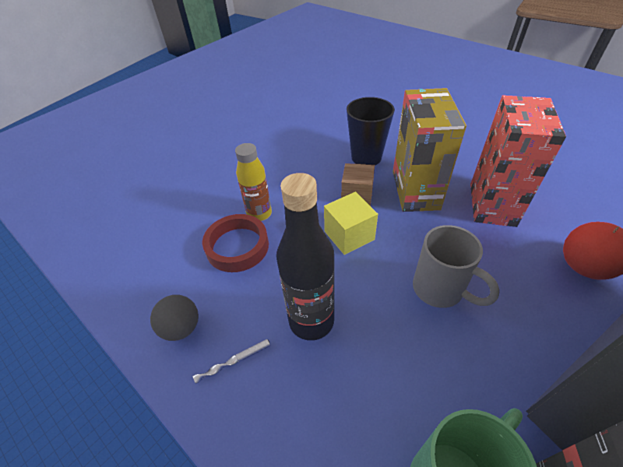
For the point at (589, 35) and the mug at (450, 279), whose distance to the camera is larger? The point at (589, 35)
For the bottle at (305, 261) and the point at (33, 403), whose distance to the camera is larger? The point at (33, 403)
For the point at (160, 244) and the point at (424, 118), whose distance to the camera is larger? The point at (160, 244)
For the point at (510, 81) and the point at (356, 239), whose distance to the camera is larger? The point at (510, 81)
